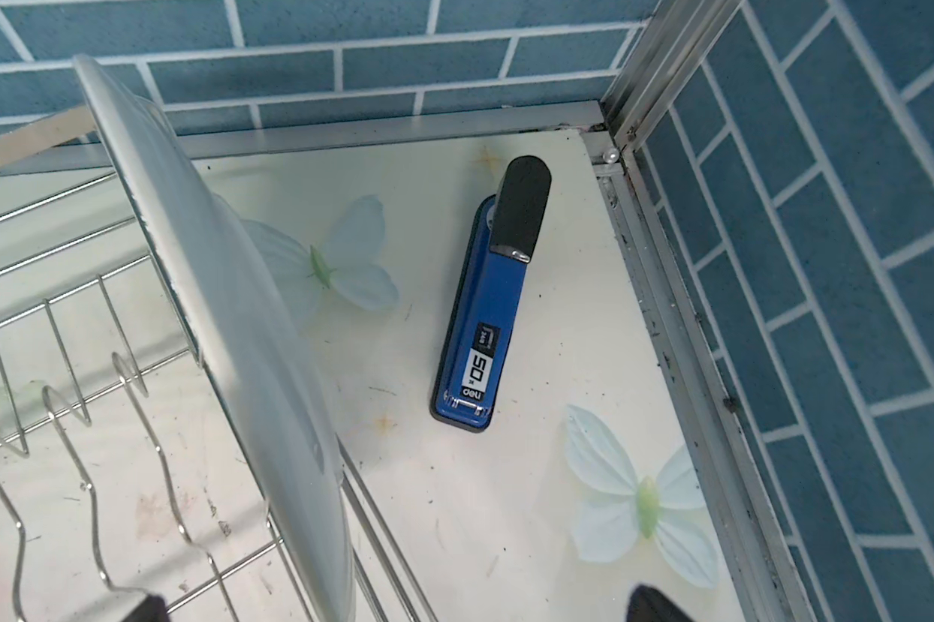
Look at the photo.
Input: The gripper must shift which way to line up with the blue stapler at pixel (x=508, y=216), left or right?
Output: right
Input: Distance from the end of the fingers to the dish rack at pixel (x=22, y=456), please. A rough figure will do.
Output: about 11 in
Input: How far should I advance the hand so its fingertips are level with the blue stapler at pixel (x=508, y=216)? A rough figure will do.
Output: about 9 in
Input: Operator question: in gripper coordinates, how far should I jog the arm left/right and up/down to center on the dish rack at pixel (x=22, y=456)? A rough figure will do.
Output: 8 in left, 4 in down
